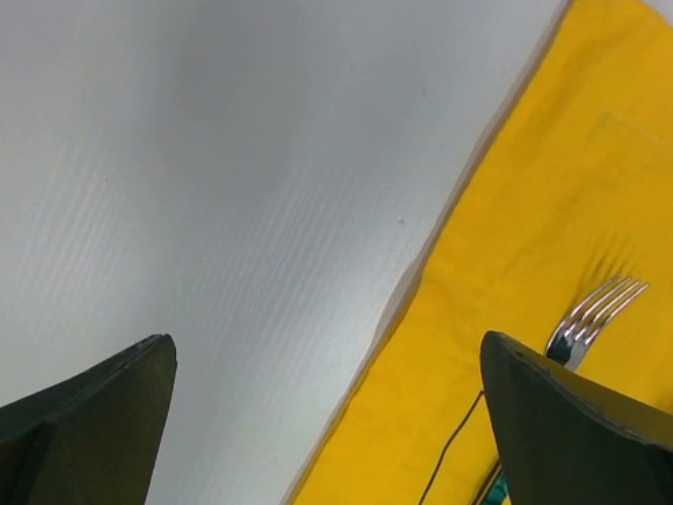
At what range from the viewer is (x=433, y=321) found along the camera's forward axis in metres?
0.277

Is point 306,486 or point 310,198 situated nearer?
point 310,198

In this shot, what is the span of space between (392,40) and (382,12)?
12 mm

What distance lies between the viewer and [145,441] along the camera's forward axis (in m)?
0.123

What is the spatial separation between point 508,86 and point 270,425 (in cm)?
20.6

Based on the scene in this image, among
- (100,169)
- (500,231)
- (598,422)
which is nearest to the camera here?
(598,422)

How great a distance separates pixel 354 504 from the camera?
29.6 centimetres

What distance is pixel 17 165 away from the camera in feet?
0.763

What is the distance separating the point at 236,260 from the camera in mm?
255

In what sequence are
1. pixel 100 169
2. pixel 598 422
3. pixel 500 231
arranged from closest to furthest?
pixel 598 422, pixel 100 169, pixel 500 231

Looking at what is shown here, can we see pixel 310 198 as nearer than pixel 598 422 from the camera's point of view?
No

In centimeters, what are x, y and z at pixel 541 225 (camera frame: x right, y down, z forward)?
(10.4, -1.3, 27.3)

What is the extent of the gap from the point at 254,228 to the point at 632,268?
0.658 ft

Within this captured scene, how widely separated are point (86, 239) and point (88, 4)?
0.100m

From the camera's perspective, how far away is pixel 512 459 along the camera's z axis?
122 mm

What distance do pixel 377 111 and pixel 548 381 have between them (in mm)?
172

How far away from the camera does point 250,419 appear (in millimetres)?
276

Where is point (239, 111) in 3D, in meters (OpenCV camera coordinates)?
(-0.044, -0.063, 0.241)

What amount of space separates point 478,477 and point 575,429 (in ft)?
0.778

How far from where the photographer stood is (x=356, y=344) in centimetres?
27.4

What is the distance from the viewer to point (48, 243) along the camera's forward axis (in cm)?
24.2

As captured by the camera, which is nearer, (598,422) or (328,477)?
(598,422)

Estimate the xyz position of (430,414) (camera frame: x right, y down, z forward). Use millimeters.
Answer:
(51, 89, 289)
